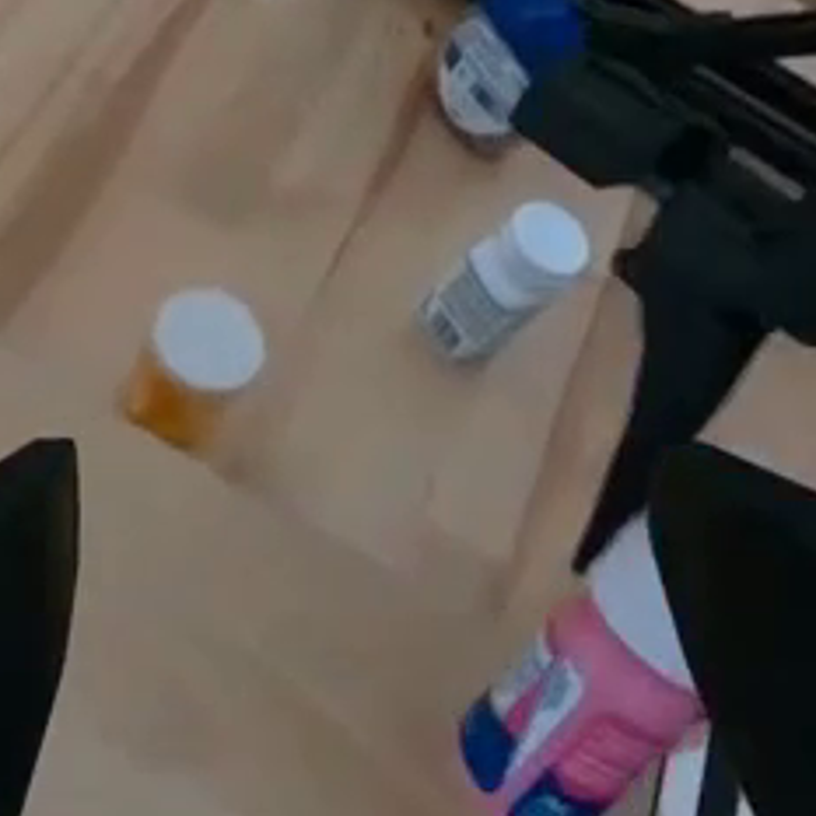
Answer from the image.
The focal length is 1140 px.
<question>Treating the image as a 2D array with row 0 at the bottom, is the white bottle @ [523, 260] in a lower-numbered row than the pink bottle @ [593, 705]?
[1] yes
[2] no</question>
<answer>[2] no</answer>
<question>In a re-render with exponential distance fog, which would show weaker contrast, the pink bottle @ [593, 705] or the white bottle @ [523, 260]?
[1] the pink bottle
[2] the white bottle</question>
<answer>[2] the white bottle</answer>
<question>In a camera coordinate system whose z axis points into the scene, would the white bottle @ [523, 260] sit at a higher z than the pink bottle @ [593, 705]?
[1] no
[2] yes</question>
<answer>[2] yes</answer>
